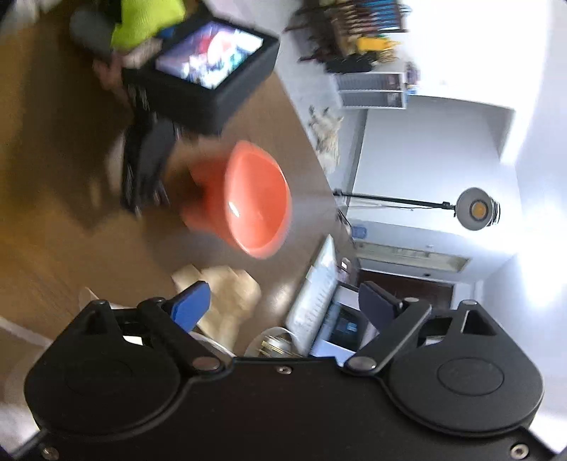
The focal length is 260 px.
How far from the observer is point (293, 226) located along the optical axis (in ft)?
2.181

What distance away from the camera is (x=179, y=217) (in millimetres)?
354

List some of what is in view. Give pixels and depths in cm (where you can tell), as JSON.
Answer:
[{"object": "bowl", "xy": [247, 202]}, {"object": "cloth", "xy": [230, 294], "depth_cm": 43.5}]

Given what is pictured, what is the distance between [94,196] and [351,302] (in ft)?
2.941

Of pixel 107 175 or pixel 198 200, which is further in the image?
pixel 198 200

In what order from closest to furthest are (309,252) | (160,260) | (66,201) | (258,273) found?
(66,201) < (160,260) < (258,273) < (309,252)

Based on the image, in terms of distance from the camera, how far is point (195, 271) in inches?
15.21

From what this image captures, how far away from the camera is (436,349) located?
5.9 centimetres

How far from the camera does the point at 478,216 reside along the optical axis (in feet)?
3.198

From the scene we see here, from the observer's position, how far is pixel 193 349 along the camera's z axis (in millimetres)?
64

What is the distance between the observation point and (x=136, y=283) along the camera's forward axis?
0.963ft

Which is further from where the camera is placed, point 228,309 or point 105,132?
point 228,309

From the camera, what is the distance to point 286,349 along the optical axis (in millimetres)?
645

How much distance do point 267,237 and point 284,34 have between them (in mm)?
2118

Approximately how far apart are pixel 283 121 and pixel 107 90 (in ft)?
1.361

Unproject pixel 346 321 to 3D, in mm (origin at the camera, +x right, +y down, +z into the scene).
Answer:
(211, 305, 881)

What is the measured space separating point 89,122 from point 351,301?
94.6cm

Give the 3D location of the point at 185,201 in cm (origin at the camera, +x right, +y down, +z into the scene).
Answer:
(-14.3, -4.7, 35.7)
